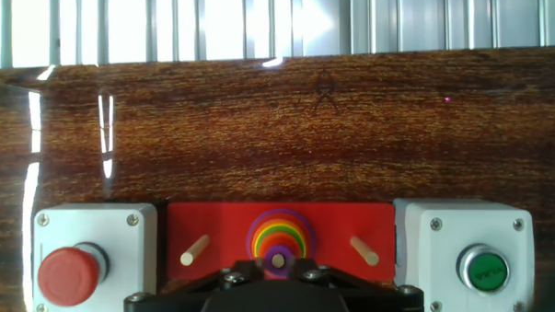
[request] Depth to the point at (211, 19), please. Measure in m. Answer in JSON.
[reply] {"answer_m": 0.342}
[request] For this image, determine the depth of the point at (374, 69). Measure in m. Answer in JSON.
[reply] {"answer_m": 0.338}
[request] The point at (18, 52): how much farther than the point at (454, 251)? Measure in m. Answer in JSON.
[reply] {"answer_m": 0.079}
[request] What's the camera depth reading for the point at (303, 202)? Measure in m. Answer in JSON.
[reply] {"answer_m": 0.331}
